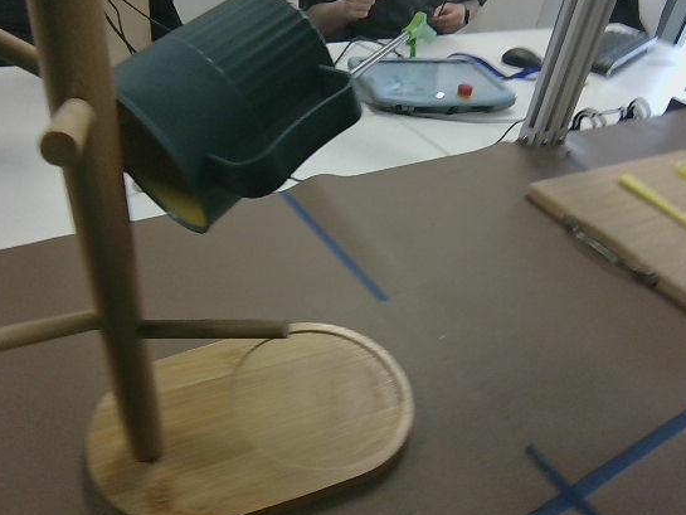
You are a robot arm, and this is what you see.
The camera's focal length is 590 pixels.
The depth of pixel (144,511) is 0.328 metres.
Seen from the camera, pixel (345,335) lies at a depth of 0.457 metres.
In this image, the depth of pixel (134,273) is roughly 0.270 metres.
The distance separating pixel (682,397) and pixel (345,335) is roughly 0.266 metres.
